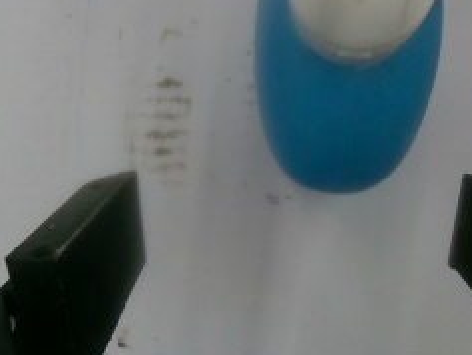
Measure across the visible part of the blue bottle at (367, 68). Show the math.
Real span ~ 4.9 cm
Endpoints: (255, 68), (435, 68)
Apparent span = 435 - 255 = 180 px
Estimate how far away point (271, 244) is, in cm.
28.4
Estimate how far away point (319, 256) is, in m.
0.281
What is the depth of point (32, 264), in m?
0.068
